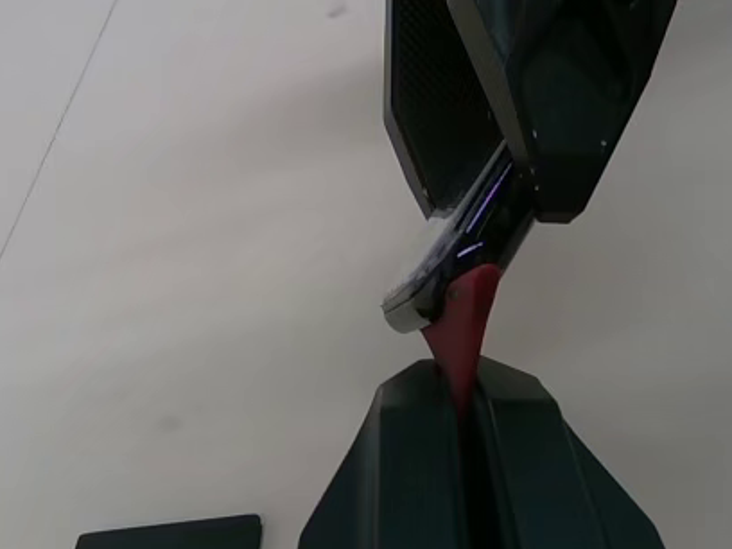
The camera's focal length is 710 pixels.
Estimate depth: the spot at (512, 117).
around 80 millimetres
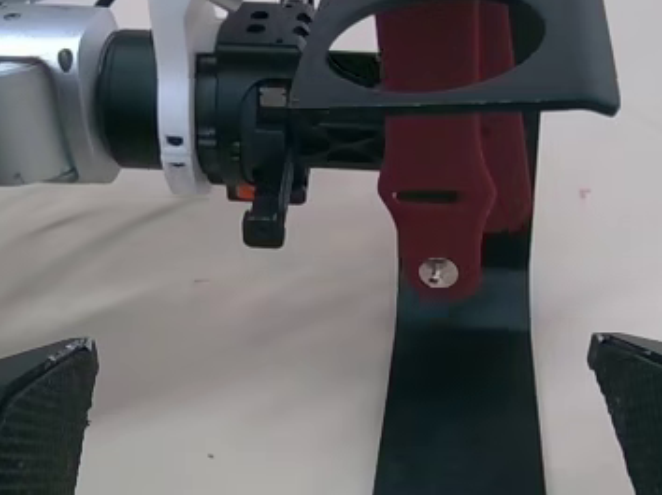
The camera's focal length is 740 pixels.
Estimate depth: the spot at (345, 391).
around 266 millimetres
